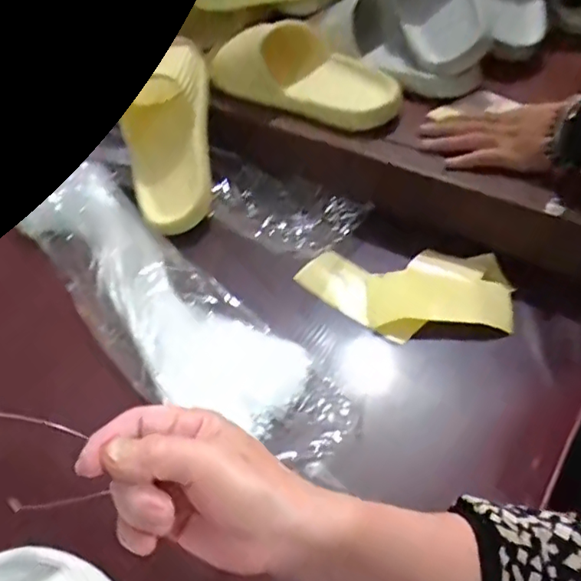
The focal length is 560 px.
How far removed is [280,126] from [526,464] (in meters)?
0.450

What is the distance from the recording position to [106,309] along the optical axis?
1.806 ft

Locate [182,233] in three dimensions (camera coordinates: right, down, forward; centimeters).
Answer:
(-12.1, -6.4, 62.8)

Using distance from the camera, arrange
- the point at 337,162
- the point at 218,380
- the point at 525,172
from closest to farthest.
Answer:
the point at 218,380 → the point at 525,172 → the point at 337,162

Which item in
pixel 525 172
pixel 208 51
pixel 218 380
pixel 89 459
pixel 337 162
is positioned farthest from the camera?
pixel 208 51

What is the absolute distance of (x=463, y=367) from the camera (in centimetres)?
53.4

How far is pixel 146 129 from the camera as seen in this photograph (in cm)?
65.3

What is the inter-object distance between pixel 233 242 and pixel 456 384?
0.267 meters

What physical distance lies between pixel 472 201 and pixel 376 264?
0.123m

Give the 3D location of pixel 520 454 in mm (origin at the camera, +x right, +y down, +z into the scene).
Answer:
(234, 166, 573)

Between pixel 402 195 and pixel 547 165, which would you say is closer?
pixel 547 165

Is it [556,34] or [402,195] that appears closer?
[402,195]

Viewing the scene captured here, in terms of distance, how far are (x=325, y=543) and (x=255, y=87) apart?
1.727 feet

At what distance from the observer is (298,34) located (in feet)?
2.018

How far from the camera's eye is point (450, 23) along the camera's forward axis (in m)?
0.604

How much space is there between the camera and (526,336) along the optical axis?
1.674 feet

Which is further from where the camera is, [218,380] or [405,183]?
[405,183]

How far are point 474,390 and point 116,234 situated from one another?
0.401 metres

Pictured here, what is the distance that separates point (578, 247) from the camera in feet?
1.712

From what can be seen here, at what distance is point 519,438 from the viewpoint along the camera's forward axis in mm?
564

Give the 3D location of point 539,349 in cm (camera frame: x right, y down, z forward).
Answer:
(22.5, 5.3, 50.7)

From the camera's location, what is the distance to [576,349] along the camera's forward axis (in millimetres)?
508

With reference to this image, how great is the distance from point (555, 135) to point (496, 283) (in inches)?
6.03
